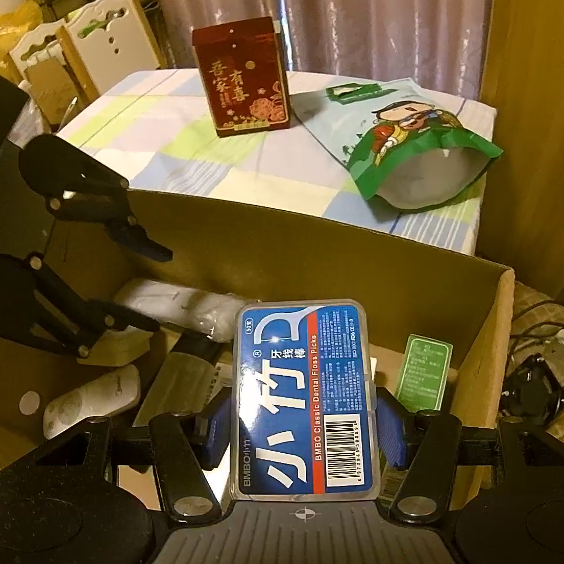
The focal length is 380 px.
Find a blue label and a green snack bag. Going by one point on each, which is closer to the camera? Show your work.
Blue label: pixel (304, 429), depth ≈ 11.5 cm
Green snack bag: pixel (406, 148), depth ≈ 32.4 cm
Depths: 11.5 < 32.4
Closer: blue label
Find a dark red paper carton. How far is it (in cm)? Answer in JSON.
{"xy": [242, 70], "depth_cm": 40.0}
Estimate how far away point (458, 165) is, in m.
0.342
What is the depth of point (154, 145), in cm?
50.8
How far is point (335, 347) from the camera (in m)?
0.128
